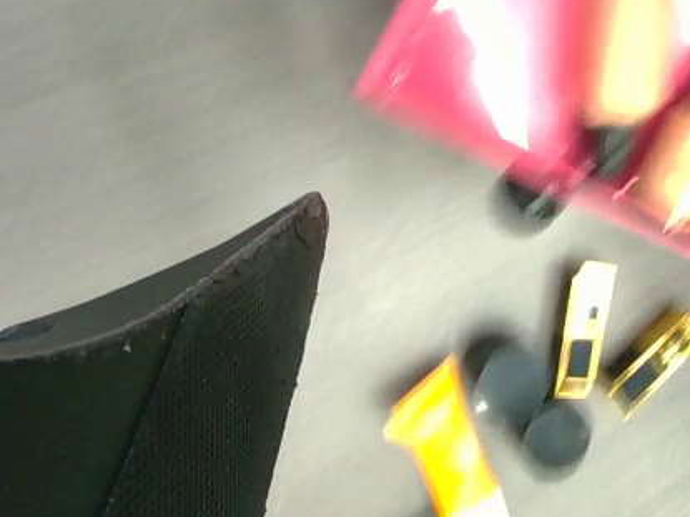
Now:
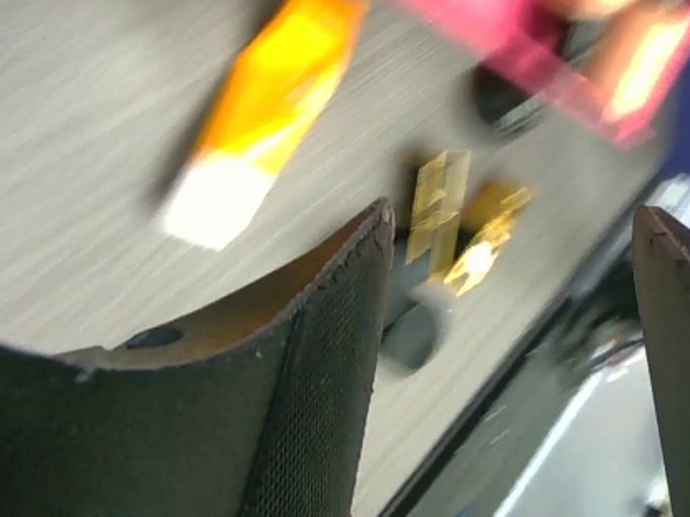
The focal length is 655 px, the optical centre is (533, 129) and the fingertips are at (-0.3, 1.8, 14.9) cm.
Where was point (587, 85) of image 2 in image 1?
[631, 193]
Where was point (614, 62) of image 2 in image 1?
[659, 168]
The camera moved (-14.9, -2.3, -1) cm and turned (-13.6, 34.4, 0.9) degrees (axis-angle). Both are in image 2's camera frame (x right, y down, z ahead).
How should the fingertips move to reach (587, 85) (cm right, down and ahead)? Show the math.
Match in image 1: (631, 193)
Lens distortion: small
Without the rotation = (631, 193) rotated by (13.6, -34.4, -0.9) degrees = (212, 32)
Parallax in x = 212 - 587 = -375 px
Pixels from centre = 212 - 533 = -321 px
Depth = (focal length * move right - pixels from centre * move ahead) / parallax = (655 * (-14.9) - (-321) * (-1)) / (-375) = (-9759.5 - 321) / (-375) = -10080.5 / (-375) = 26.9 cm
Right of the camera = (x - centre x) * depth / focal length = (587 - 533) * 26.9 / 655 = 2.2 cm
Down from the camera = (y - centre y) * depth / focal length = (85 - 129) * 26.9 / 655 = -1.8 cm
From the fingertips = (right, down, depth) - fingertips = (2.2, -1.8, 26.9) - (-0.3, 1.8, 14.9) = (2.5, -3.6, 12.0) cm
Would closing now pinch that exact spot? no
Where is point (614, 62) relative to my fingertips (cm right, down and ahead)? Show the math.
Match in image 1: (659, 168)
Lens distortion: small
Without the rotation = (659, 168) rotated by (13.6, -34.4, -0.9) degrees = (244, 4)
Parallax in x = 244 - 614 = -370 px
Pixels from centre = 244 - 533 = -289 px
Depth = (focal length * move right - pixels from centre * move ahead) / parallax = (655 * (-14.9) - (-289) * (-1)) / (-370) = (-9759.5 - 289) / (-370) = -10048.5 / (-370) = 27.2 cm
Right of the camera = (x - centre x) * depth / focal length = (614 - 533) * 27.2 / 655 = 3.4 cm
Down from the camera = (y - centre y) * depth / focal length = (62 - 129) * 27.2 / 655 = -2.8 cm
From the fingertips = (right, down, depth) - fingertips = (3.4, -2.8, 27.2) - (-0.3, 1.8, 14.9) = (3.7, -4.6, 12.3) cm
Would closing now pinch that exact spot? no
